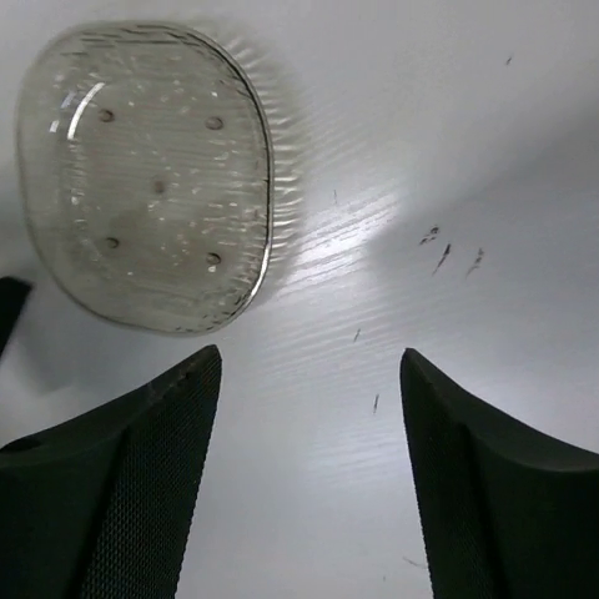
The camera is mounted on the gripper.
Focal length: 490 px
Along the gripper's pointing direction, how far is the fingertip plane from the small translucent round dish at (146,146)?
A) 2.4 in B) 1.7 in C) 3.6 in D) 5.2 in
D) 5.2 in
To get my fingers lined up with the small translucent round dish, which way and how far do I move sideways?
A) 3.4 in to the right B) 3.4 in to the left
B) 3.4 in to the left
